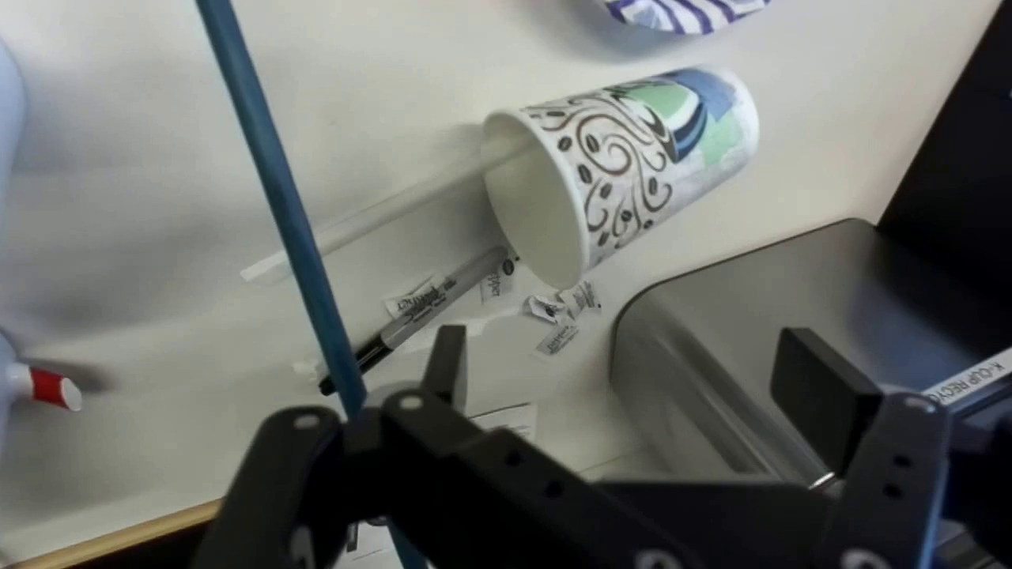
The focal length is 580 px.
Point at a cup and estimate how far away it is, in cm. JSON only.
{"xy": [632, 167], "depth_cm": 23.5}
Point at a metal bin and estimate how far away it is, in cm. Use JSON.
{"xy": [727, 316], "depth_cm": 38.0}
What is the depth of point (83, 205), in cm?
23.5
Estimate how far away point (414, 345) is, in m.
0.353
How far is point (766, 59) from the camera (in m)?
0.327
